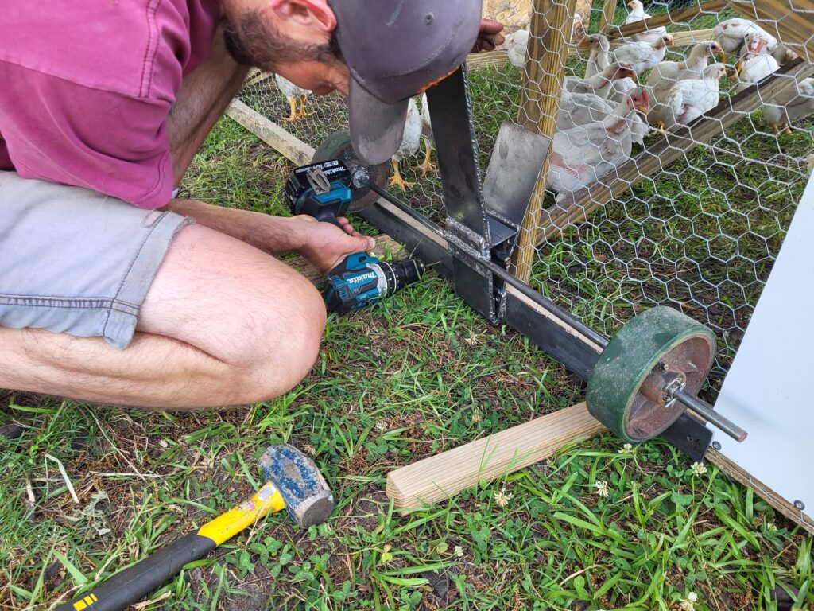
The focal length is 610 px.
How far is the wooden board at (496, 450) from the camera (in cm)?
77.3
